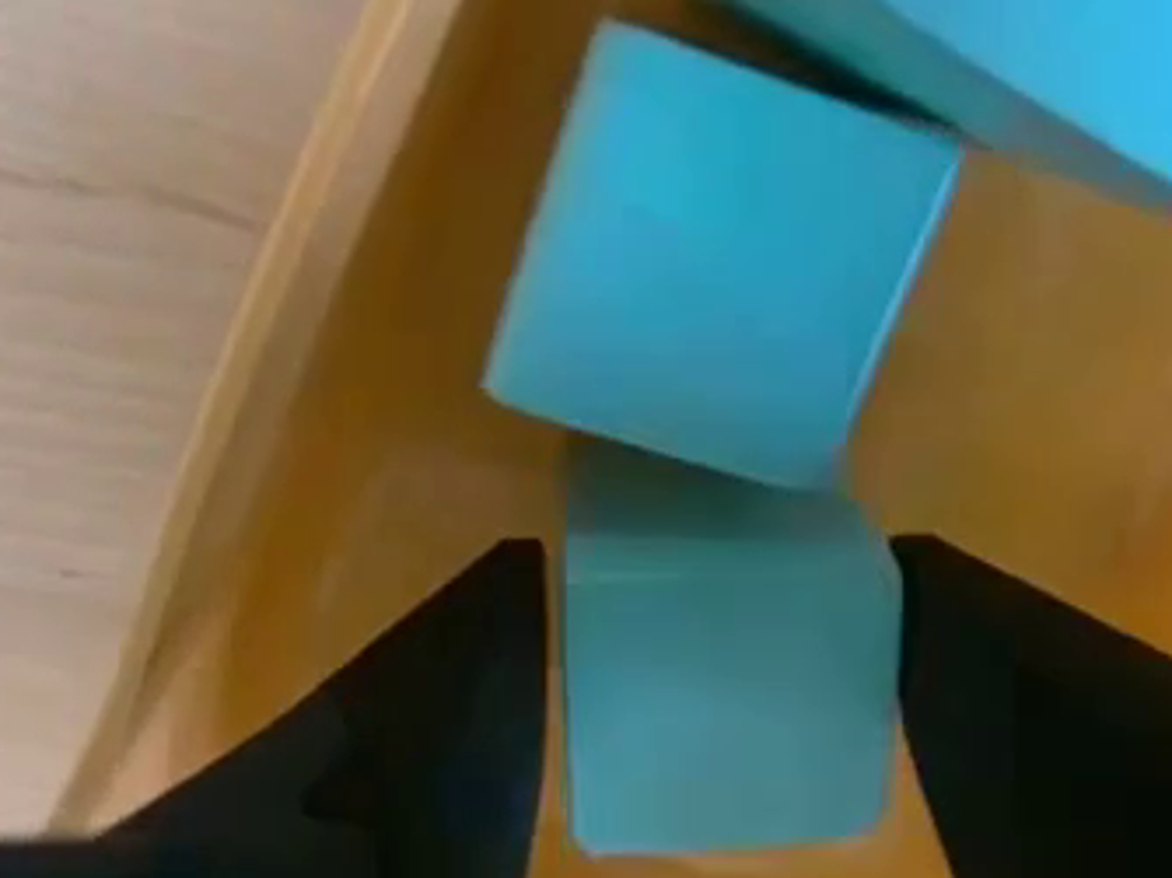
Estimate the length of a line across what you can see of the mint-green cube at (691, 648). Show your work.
Actual size ≈ 2.8 cm
Edge pixels: (565, 648), (897, 648)
Size in the image = 897 − 565 = 332 px
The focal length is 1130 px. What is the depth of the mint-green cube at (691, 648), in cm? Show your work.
Distance from the camera = focal length × actual size ÷ size in the image = 1130 × 2.8 ÷ 332 = 9.5 cm
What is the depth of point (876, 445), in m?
0.132
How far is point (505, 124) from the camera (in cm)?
12.0
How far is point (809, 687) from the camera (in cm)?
9.7
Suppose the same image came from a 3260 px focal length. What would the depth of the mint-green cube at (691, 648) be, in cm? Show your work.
Distance from the camera = focal length × actual size ÷ size in the image = 3260 × 2.8 ÷ 332 = 27.5 cm
